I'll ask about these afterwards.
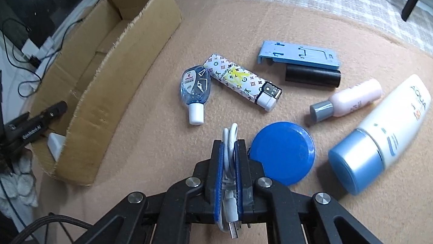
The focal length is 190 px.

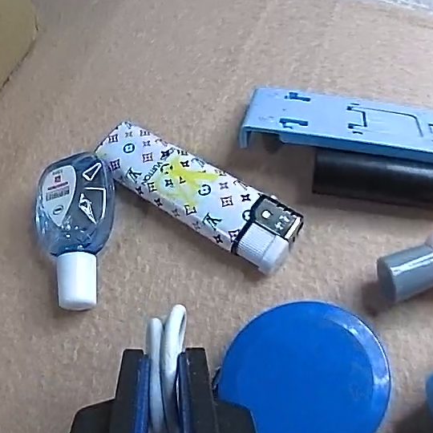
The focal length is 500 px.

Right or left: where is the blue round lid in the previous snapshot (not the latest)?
Right.
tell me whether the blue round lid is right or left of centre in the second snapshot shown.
Right.
